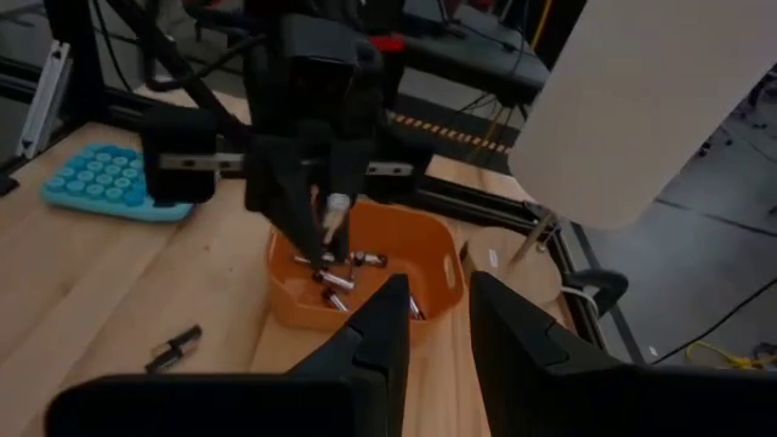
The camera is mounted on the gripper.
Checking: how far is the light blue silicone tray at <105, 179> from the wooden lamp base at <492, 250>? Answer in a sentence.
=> I'd say 48.9 cm.
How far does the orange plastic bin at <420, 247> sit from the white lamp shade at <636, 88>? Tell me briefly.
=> Approximately 28.3 cm.
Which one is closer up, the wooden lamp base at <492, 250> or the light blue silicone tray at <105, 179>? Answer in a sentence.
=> The light blue silicone tray sits closer.
